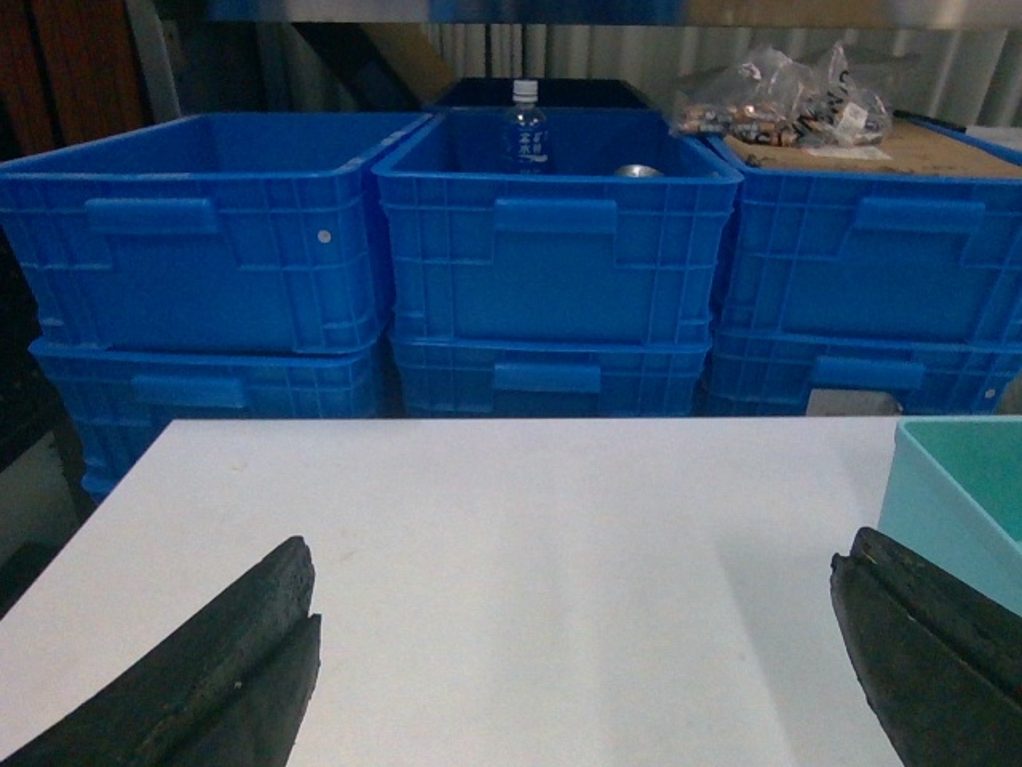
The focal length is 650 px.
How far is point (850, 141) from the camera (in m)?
0.754
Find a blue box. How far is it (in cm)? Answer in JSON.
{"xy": [449, 376], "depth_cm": 64.0}
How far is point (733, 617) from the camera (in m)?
0.401
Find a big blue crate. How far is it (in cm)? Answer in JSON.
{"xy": [580, 254], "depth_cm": 57.3}
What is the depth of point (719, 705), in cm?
34.9
